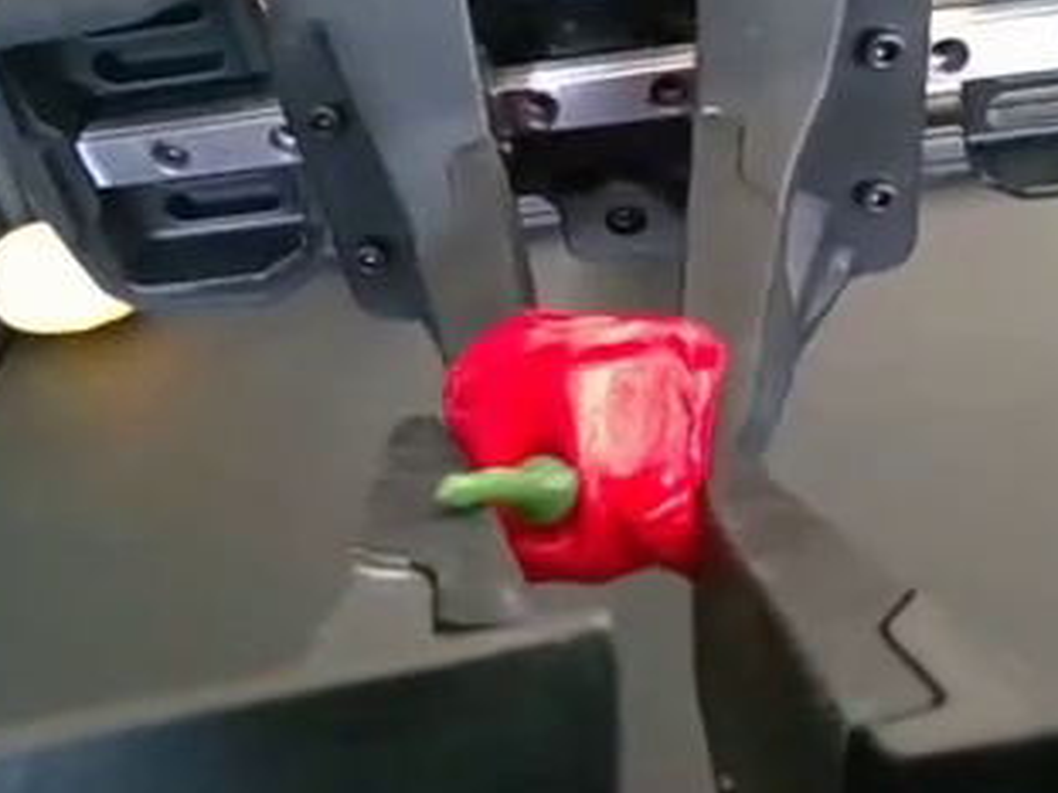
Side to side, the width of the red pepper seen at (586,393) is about 2.6 centimeters.
